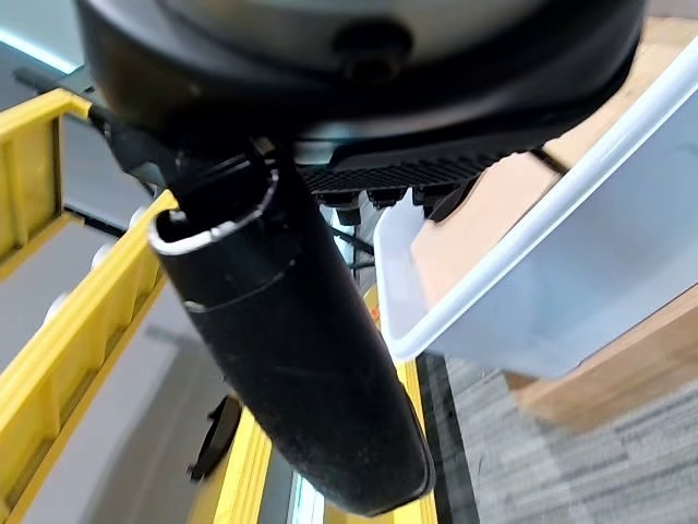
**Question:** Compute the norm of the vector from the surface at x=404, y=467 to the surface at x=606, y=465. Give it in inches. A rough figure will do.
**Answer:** Measured point to point, the surface at x=404, y=467 and the surface at x=606, y=465 are 31 in apart.

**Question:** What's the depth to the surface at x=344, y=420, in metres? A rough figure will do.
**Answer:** The surface at x=344, y=420 sits 0.07 m from the camera.

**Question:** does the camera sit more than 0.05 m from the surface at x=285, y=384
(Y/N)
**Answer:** Y

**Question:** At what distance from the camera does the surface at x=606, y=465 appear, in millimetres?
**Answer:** The z-distance from the camera to the surface at x=606, y=465 is 610 mm.

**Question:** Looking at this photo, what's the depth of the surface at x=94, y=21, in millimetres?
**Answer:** The distance from the camera to the surface at x=94, y=21 is 44 mm.

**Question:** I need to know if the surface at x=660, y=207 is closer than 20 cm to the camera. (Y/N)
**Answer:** N

